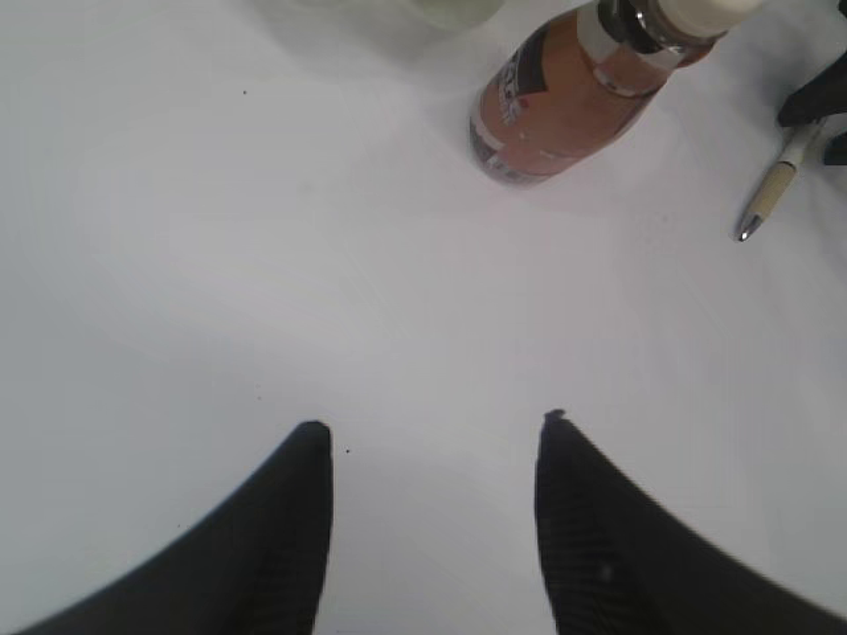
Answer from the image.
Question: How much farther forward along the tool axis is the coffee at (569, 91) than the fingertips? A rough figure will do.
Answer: 15 cm.

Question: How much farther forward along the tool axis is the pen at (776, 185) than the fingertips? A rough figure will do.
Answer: 27 cm.

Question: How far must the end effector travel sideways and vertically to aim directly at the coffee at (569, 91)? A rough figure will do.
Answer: 5 cm right, 6 cm up.

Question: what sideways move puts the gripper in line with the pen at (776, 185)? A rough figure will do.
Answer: 20 cm right.

